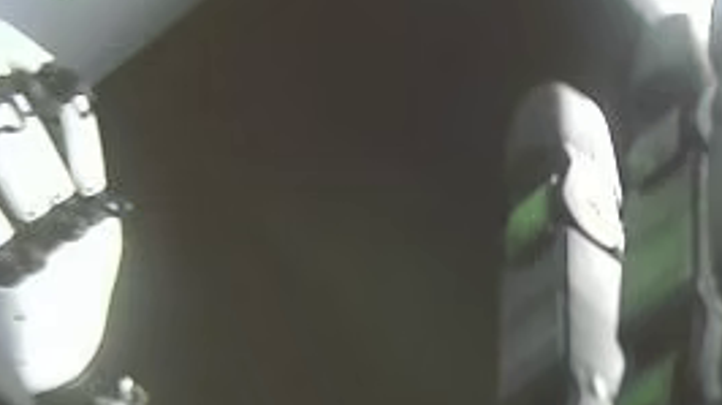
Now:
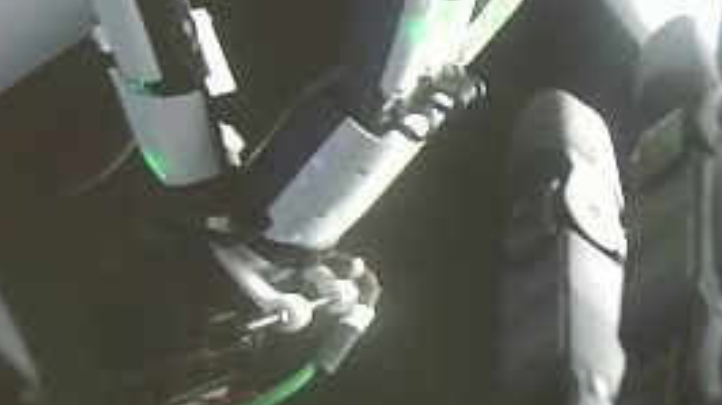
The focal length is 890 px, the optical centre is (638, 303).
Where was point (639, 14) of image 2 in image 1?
[659, 10]
